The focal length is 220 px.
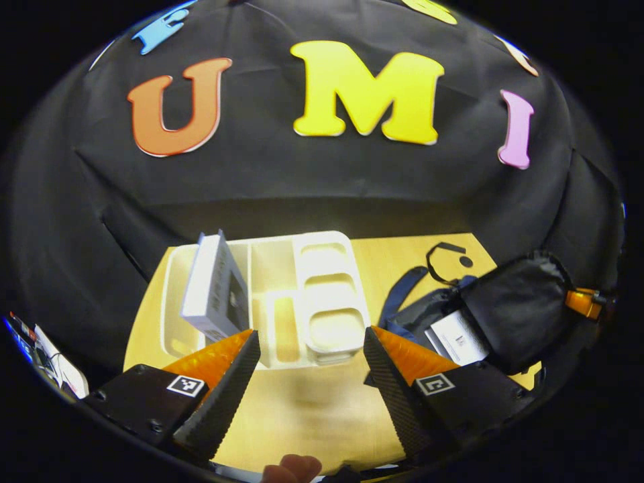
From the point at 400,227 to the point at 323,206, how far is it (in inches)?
10.20

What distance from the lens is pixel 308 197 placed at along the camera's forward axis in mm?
521

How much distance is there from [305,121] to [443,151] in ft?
1.18

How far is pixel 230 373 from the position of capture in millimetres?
80

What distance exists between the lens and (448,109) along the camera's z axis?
346 millimetres

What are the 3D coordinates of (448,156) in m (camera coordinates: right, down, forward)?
(0.335, -0.255, 0.447)

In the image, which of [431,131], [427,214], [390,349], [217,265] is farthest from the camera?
[427,214]

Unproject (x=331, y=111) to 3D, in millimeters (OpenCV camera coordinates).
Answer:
(21, -311, 369)

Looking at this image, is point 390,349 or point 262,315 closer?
point 390,349

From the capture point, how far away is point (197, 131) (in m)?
0.37

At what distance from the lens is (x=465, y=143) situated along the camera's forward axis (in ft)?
1.31

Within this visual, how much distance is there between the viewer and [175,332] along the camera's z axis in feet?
0.91

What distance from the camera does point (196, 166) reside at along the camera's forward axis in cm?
43.5

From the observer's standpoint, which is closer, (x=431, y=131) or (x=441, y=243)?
(x=431, y=131)

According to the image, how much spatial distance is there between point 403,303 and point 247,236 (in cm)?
46.7

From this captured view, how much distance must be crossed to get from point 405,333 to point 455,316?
12.6 centimetres

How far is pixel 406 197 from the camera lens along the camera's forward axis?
54.4 centimetres
